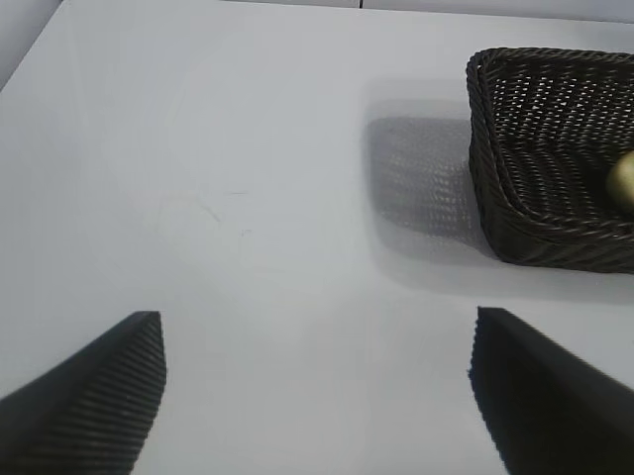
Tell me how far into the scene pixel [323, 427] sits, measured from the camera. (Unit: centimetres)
33.8
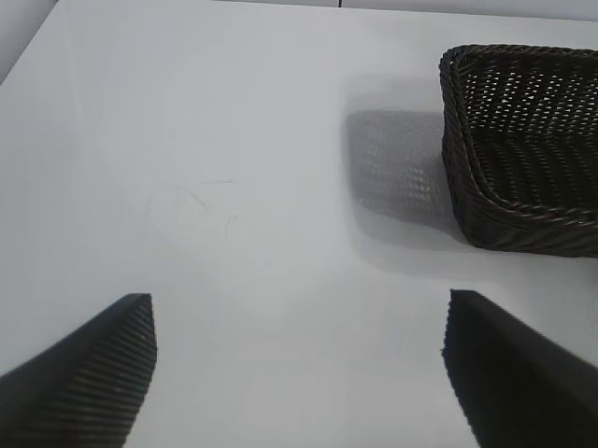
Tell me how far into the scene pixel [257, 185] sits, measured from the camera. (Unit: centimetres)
46.2
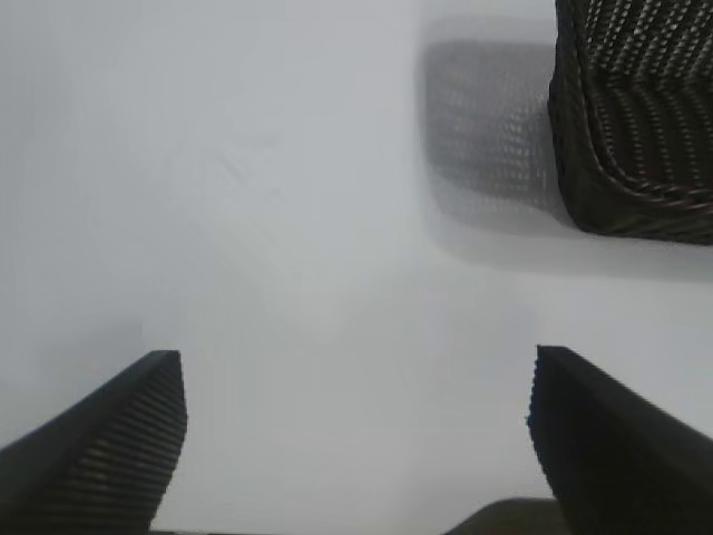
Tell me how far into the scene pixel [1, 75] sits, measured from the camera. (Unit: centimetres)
43.7
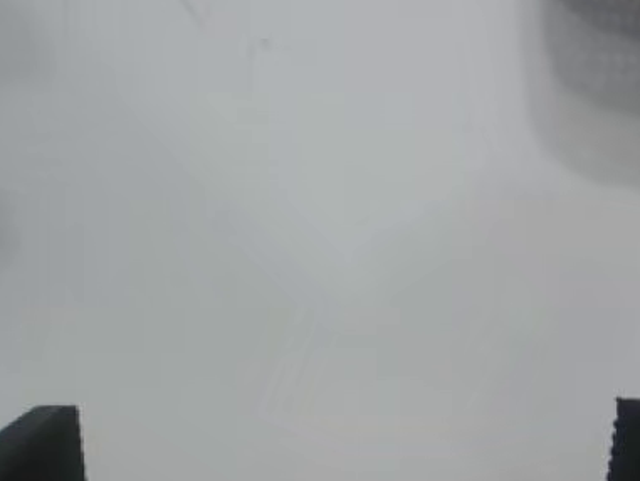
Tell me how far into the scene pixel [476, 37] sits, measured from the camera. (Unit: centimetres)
34.8
